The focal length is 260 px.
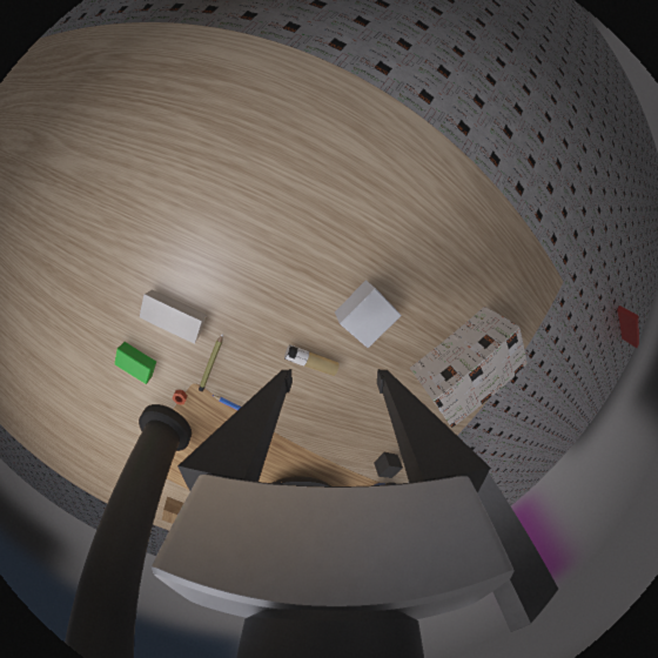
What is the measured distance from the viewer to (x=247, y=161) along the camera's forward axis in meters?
0.212

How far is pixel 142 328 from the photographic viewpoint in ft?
0.871

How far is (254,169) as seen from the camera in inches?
8.56

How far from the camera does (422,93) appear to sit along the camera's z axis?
25.02 inches

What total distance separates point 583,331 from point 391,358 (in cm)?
215.0

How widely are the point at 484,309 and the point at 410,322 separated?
11.8 cm

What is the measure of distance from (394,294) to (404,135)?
0.622 ft

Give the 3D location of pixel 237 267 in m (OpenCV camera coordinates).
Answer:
(-0.098, -0.066, 0.257)

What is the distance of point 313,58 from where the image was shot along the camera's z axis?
166 mm

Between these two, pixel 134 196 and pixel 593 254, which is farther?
pixel 593 254

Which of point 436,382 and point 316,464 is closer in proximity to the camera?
point 436,382

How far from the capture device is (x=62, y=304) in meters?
0.227

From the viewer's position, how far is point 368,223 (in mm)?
257

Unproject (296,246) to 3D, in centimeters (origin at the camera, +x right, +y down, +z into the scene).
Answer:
(-3.4, -8.7, 25.7)

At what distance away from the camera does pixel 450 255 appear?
283 mm

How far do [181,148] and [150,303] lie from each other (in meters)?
0.175

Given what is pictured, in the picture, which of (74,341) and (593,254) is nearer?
(74,341)
